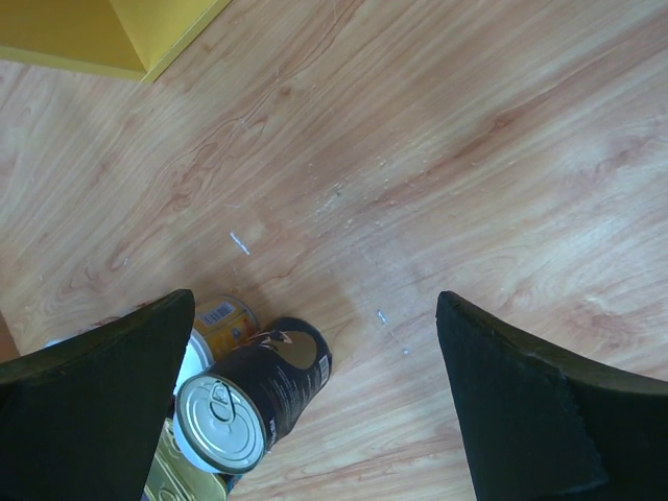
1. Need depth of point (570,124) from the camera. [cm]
24.2cm
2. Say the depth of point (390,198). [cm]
29.9cm
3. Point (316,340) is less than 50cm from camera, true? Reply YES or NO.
YES
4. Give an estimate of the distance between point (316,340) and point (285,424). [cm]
7.8cm
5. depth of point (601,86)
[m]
0.232m
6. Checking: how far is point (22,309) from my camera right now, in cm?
54.3cm
